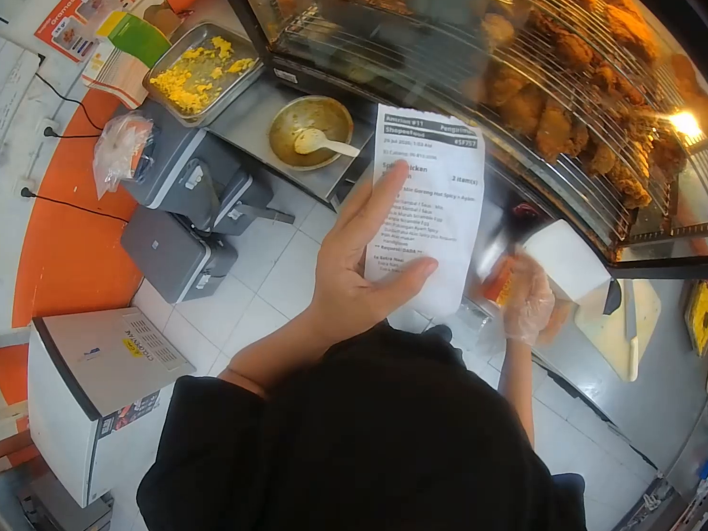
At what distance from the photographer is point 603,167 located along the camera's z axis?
0.37 metres

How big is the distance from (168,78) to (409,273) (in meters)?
0.95

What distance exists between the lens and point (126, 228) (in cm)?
115.4

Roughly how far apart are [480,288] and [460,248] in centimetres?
43.5

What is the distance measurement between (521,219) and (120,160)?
99.4cm

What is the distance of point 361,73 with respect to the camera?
507 millimetres

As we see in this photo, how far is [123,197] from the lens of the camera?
1.06m

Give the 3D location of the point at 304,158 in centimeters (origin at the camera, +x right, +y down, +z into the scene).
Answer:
(-10.4, -23.1, 59.6)

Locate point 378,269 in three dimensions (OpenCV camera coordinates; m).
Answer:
(0.018, 0.003, 0.221)

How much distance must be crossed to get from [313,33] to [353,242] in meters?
0.54

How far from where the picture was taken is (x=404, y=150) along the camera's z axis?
182 mm

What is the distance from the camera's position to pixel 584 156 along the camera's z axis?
0.38 metres

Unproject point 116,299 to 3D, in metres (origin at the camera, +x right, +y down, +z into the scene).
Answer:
(-1.385, 0.191, 1.293)

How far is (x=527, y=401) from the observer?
35.6 centimetres

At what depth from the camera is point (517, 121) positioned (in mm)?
402

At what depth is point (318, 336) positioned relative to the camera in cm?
23.8
